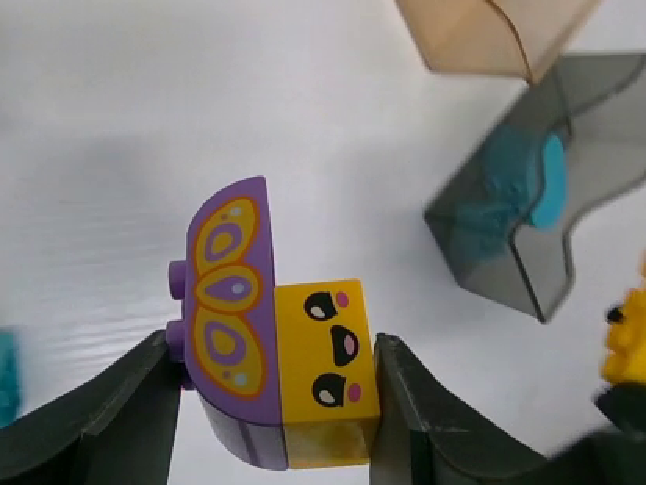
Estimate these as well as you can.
- How far is the spot at (271, 190) to the spot at (632, 360), in inches?
- Roughly 6.7 inches in a straight line.
- The spot at (537, 477) and the spot at (96, 38): distance, in inches?
- It's about 9.0 inches.
- Estimate the distance from the camera to the spot at (632, 360). In inches, please.
- The spot at (632, 360) sits about 7.3 inches away.
- The spot at (102, 279) is how far from the camera, in inches?
- Around 9.8 inches.
- Is it the case that the spot at (268, 237) lies farther from the camera than the spot at (537, 477)? (yes/no)
- Yes
